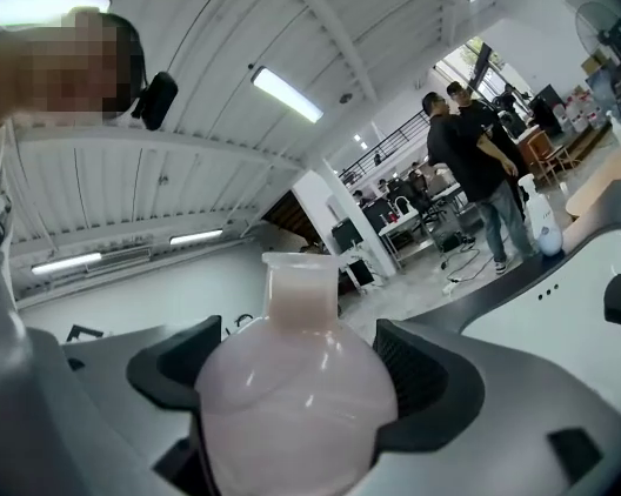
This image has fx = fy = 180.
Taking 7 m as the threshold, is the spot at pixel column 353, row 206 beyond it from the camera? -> no
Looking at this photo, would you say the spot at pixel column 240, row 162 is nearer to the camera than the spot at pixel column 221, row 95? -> no
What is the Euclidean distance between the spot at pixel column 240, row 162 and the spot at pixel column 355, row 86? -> It comes to 2.2 m.
